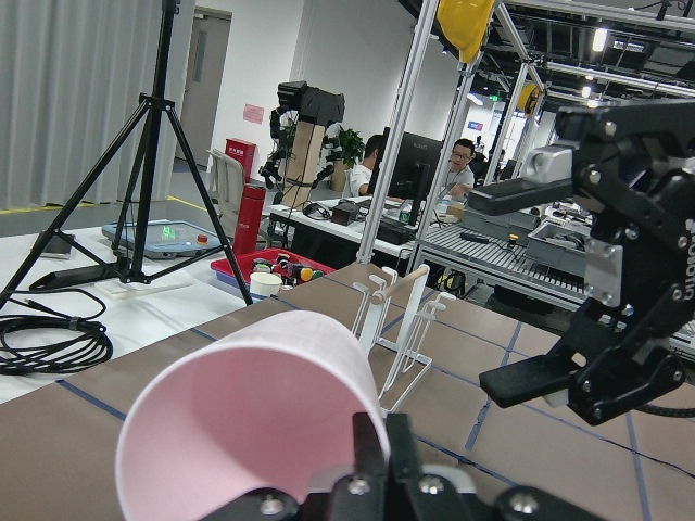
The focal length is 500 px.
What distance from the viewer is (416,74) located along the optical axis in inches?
51.55

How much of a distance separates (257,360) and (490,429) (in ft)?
2.173

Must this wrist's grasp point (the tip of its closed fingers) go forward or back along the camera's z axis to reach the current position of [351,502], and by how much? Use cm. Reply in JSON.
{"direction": "back", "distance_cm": 5.3}

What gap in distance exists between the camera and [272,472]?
0.197 m

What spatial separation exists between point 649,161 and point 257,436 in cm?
20.7

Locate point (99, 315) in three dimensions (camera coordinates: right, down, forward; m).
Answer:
(-0.445, 0.093, 0.894)

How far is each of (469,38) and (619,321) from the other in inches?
66.63

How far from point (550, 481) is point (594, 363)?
534mm

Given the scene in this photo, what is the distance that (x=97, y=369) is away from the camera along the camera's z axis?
2.210ft

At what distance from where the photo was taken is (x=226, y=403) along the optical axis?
196mm

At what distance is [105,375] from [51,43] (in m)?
3.630

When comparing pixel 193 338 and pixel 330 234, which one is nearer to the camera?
pixel 193 338

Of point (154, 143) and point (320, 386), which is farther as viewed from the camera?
point (154, 143)

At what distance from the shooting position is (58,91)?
3.568 metres

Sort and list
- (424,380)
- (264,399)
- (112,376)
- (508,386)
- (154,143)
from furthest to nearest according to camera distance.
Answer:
1. (154,143)
2. (424,380)
3. (112,376)
4. (508,386)
5. (264,399)

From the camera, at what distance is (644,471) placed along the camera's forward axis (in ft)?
2.520

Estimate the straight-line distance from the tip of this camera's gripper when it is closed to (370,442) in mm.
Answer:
25

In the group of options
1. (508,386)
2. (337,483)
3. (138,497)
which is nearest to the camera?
(337,483)

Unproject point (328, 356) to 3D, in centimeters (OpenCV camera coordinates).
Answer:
(-0.6, 2.8, 15.1)

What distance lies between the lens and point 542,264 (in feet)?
6.589

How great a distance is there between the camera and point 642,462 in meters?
0.791

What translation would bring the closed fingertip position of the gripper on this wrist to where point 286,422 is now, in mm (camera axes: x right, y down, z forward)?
(-39, 10, 51)

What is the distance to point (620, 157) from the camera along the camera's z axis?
0.687 feet

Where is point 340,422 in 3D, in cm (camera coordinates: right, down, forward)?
(-0.4, 6.6, 20.8)

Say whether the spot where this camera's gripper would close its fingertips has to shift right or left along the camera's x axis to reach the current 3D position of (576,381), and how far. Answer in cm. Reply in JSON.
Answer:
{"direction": "right", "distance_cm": 9.8}

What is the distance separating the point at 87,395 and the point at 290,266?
0.831 metres

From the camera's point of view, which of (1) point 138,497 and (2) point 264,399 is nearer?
(1) point 138,497
